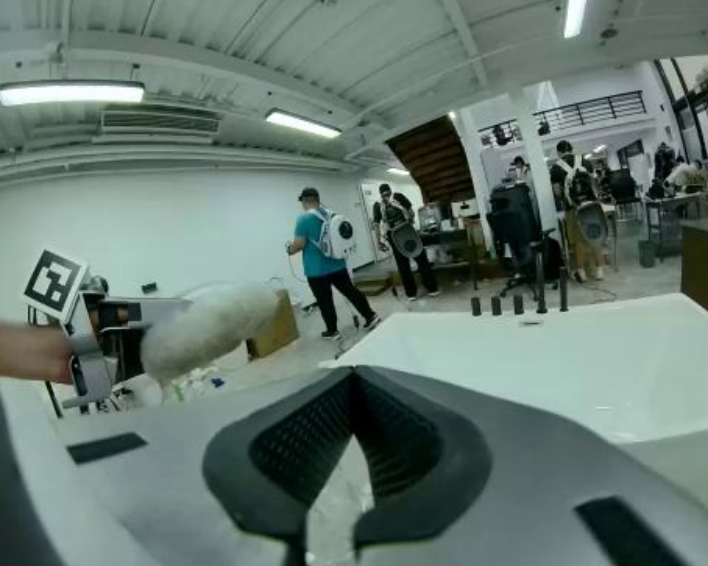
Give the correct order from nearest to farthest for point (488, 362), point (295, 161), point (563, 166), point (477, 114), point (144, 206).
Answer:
point (488, 362)
point (563, 166)
point (144, 206)
point (295, 161)
point (477, 114)

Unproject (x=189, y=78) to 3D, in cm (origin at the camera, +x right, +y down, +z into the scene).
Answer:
(-150.4, -175.4, 138.4)

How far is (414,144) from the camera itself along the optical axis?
3.837m

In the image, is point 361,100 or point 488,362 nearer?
point 488,362

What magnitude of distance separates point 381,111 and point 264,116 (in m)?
1.757

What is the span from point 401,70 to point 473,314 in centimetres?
275.2

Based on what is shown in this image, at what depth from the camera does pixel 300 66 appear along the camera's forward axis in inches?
66.54

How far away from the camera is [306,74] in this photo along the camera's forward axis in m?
1.822

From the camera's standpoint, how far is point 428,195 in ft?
16.378

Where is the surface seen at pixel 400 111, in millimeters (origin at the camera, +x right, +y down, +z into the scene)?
(720, -2656, 3054)

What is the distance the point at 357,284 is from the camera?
14.019 ft

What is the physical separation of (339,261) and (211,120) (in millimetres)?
2080

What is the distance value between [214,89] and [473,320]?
2.872 meters

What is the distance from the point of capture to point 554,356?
0.829 metres

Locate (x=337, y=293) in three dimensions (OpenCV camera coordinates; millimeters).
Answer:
(-258, 176, 3741)

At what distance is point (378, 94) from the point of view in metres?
2.470

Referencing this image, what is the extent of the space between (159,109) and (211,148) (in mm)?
784

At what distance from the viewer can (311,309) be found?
3.863 m

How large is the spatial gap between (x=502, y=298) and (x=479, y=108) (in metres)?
7.098

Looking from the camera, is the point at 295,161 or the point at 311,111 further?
the point at 295,161

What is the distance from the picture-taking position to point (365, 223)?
525.4cm

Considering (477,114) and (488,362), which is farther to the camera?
(477,114)

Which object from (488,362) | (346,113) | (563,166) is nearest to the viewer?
(488,362)
